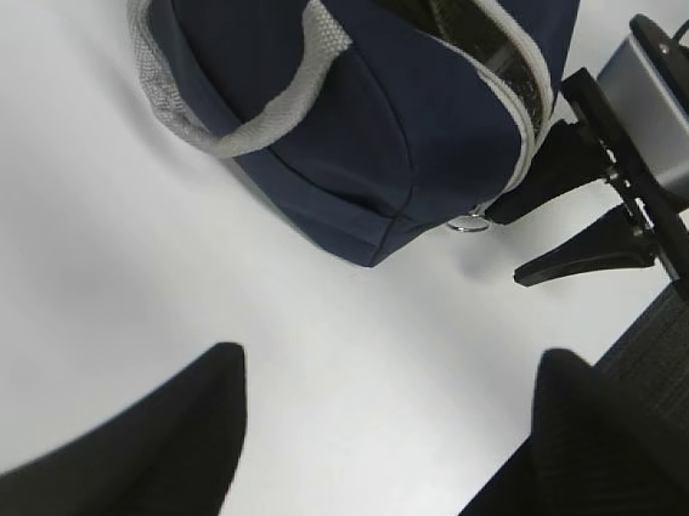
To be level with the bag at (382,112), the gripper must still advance 11.3 centimetres.
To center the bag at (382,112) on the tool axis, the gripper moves 0.5 centimetres left and 4.6 centimetres up.
